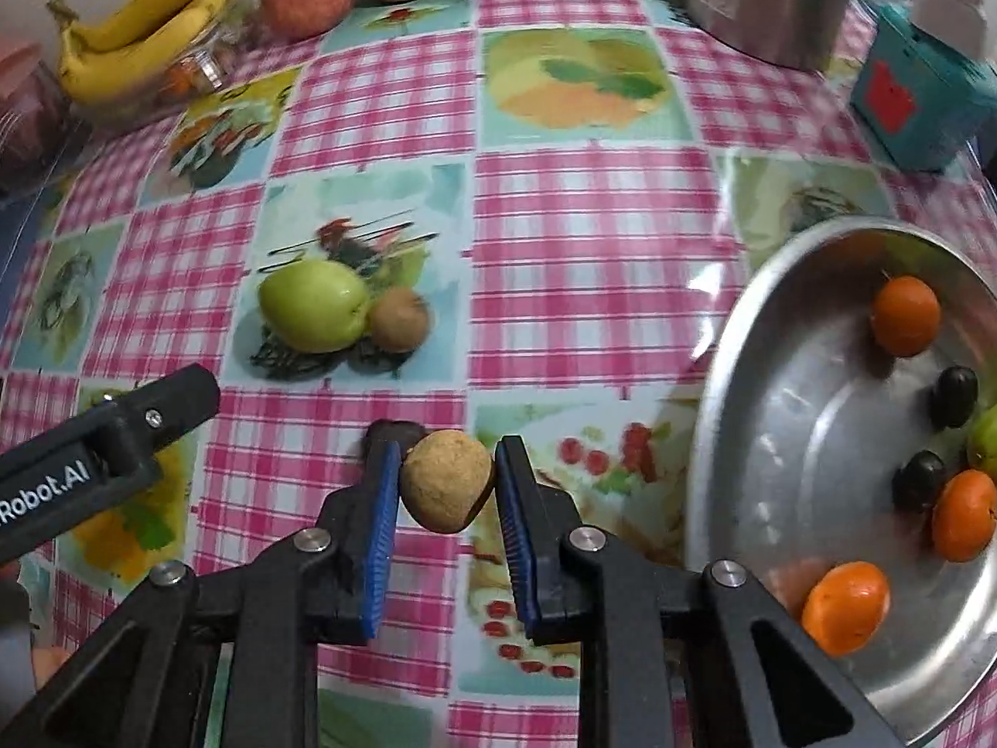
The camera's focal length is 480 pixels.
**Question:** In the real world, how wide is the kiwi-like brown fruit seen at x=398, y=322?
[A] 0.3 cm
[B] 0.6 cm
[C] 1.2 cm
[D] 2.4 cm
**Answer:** [D]

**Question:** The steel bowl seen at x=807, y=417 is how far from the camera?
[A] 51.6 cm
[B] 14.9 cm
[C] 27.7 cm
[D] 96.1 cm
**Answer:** [B]

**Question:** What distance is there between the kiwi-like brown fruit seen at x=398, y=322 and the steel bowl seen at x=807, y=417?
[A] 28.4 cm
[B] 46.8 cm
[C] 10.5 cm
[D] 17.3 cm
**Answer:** [D]

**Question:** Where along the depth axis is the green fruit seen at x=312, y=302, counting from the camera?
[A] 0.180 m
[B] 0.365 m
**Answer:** [A]

